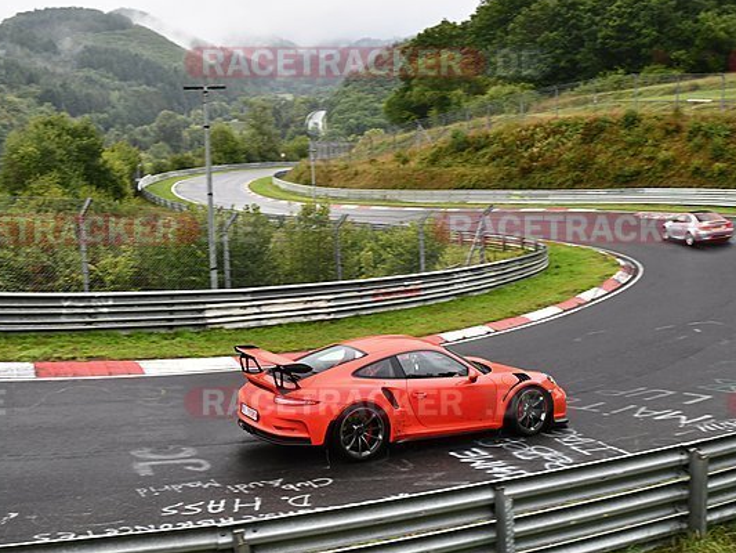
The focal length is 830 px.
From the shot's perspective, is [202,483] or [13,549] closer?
[13,549]

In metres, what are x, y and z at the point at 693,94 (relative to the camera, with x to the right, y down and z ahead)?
(21.67, -12.08, 55.08)

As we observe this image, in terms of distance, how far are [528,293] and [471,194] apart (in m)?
30.3

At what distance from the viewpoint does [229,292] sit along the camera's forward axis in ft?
53.6

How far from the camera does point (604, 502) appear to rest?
6385 millimetres

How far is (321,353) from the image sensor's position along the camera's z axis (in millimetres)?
9949

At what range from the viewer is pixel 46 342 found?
14749 mm

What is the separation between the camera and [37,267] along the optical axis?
57.6 feet

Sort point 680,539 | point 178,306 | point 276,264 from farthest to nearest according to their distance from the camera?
point 276,264, point 178,306, point 680,539

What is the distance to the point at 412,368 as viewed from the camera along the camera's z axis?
960cm

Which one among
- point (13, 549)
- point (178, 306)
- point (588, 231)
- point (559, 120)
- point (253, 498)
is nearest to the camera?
point (13, 549)

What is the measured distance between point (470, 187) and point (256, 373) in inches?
1765

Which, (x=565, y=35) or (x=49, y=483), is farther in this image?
(x=565, y=35)

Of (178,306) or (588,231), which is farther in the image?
(588,231)

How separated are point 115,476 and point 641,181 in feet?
141

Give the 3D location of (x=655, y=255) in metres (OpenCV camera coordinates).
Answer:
(9.42, -0.71, 27.25)

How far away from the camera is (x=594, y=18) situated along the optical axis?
7707 cm

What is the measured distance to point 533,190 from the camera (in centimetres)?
5014

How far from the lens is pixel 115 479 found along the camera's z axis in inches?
343

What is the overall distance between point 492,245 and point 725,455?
880 inches

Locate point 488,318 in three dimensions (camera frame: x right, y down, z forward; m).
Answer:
(2.65, 0.93, 18.34)

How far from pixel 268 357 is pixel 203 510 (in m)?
2.28

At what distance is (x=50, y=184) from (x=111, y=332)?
24.2 meters
